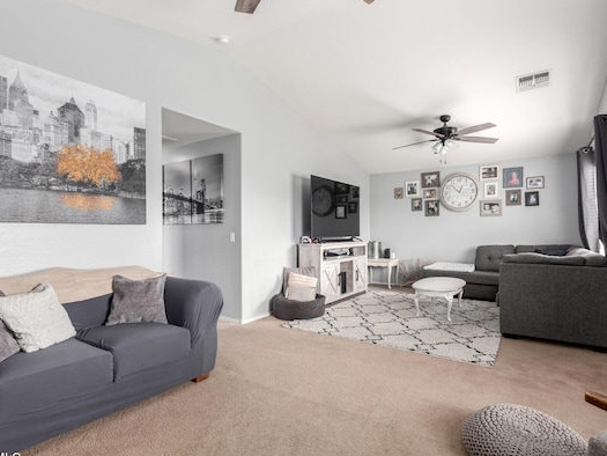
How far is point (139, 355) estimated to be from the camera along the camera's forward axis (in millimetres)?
2065

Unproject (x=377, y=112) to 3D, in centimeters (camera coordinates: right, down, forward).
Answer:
(105, -162, 484)

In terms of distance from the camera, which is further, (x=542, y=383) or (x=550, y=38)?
(x=550, y=38)

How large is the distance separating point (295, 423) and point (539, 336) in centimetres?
266

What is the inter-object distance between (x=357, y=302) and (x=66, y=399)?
13.1ft

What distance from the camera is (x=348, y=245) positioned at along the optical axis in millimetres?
5505

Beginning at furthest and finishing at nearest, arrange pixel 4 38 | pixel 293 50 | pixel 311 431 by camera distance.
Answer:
pixel 293 50
pixel 4 38
pixel 311 431

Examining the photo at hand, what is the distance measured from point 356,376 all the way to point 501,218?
4750 millimetres

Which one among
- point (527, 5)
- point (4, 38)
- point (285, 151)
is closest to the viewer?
point (4, 38)

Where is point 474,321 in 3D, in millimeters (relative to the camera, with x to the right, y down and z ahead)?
(2059, 1120, 4072)

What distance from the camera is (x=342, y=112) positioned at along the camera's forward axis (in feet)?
16.3

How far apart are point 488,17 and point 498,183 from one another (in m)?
3.61

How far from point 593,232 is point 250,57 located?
5074mm

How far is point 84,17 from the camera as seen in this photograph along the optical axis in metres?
2.81

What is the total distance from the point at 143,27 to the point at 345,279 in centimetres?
417

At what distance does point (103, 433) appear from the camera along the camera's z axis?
1.88m

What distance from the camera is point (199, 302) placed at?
2.47 m

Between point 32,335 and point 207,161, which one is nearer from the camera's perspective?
point 32,335

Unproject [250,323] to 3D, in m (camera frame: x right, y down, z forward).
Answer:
(-0.64, 1.15, 4.13)

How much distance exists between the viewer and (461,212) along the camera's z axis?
248 inches

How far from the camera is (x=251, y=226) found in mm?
4258

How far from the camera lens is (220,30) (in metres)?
3.45

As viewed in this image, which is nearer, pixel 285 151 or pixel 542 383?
pixel 542 383
